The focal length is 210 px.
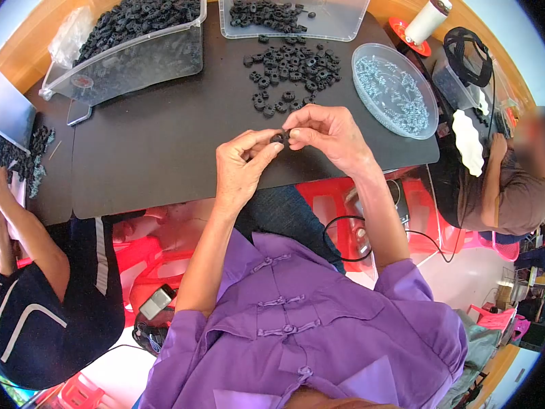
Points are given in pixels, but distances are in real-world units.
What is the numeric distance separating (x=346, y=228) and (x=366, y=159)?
43.4 centimetres

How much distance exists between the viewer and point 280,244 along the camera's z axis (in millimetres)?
431

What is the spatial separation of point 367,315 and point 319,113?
27.1 centimetres

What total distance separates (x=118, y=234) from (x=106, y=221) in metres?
0.330

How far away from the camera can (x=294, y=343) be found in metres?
0.211

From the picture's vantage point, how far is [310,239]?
0.441 meters

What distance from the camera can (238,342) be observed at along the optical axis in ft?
0.725

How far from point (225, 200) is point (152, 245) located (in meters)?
0.932

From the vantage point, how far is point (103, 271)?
439mm

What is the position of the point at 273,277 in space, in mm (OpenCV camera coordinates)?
(3, 139, 379)

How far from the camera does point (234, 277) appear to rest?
1.382 ft

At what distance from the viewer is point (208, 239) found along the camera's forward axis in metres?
0.270

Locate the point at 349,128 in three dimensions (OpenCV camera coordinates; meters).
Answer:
(0.091, -0.087, 0.219)

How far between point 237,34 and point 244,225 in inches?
16.27

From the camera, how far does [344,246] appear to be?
631mm

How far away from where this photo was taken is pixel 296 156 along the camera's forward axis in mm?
331

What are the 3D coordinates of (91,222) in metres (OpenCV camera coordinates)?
(-0.555, 0.066, 0.463)
